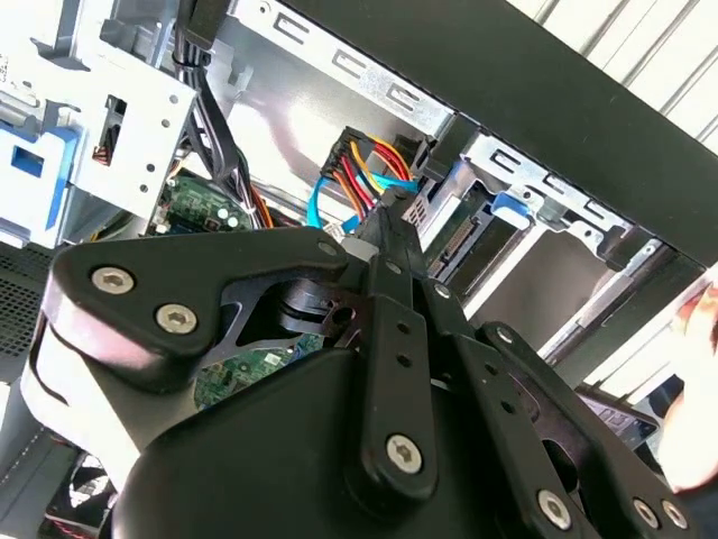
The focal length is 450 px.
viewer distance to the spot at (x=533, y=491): 6.7 cm
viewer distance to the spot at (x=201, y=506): 5.2 cm
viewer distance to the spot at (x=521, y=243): 20.4 cm
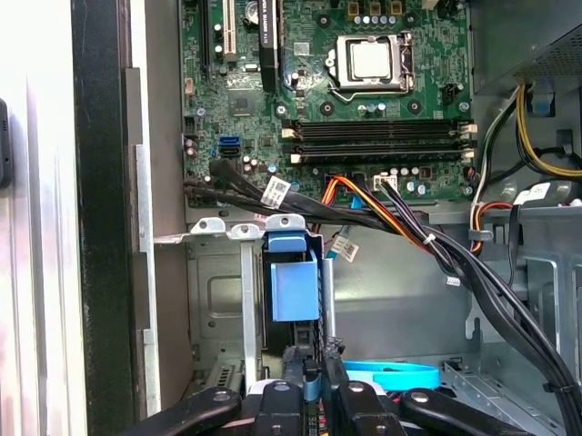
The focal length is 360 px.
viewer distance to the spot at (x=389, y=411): 10.4 cm
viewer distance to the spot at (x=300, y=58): 30.1 cm
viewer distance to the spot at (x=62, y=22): 31.0 cm
